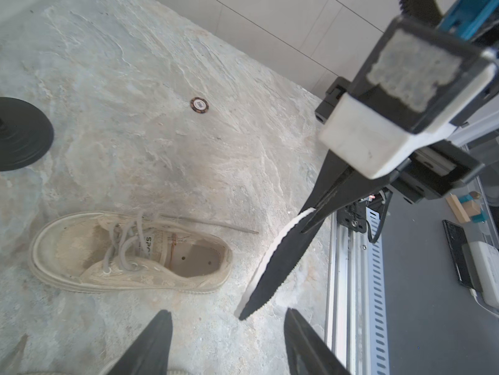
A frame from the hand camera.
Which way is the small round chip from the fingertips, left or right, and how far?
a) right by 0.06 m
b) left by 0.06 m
b
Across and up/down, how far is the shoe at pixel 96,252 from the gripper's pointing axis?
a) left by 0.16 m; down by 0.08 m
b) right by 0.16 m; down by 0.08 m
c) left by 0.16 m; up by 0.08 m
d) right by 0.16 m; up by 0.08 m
a
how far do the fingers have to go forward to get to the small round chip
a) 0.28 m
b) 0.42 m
b
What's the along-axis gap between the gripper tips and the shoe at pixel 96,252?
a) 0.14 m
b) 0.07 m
a
